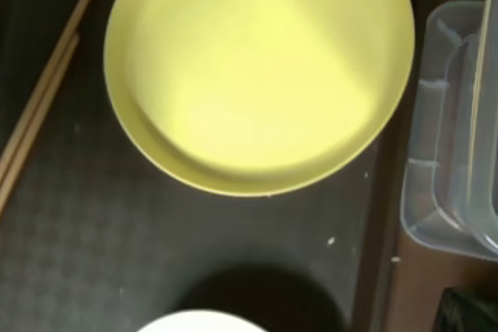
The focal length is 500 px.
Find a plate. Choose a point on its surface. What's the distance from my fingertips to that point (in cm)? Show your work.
Where the fingertips would meet: pixel (180, 331), depth ≈ 9.5 cm
Plate: pixel (258, 42), depth ≈ 31.6 cm
Ahead = object depth - fingertip depth = 31.6 - 9.5 = 22.1 cm
Right of the fingertips ≈ 4.9 cm
Down from the fingertips ≈ -10.2 cm
Straight-line distance = √(ahead² + right² + down²) = √(22.1² + 4.9² + (-10.2)²) = 24.8 cm
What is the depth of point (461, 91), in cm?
27.8
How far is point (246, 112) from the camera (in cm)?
31.2
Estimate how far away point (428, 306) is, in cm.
27.0
